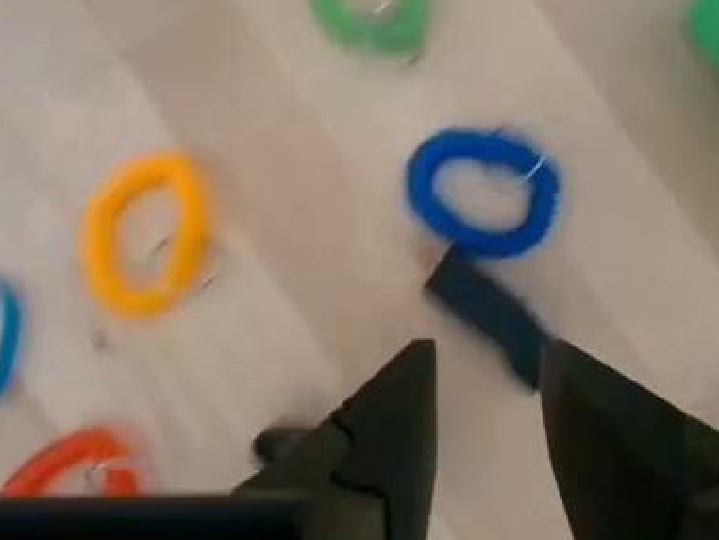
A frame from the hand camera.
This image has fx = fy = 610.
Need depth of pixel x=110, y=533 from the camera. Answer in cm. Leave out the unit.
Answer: 3.7
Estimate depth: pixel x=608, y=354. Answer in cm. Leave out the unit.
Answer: 22.2
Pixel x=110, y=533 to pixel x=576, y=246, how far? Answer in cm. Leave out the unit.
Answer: 21.2
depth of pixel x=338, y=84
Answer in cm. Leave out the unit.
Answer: 23.2
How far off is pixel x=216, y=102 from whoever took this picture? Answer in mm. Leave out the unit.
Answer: 235
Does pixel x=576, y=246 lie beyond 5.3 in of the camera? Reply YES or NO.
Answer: YES
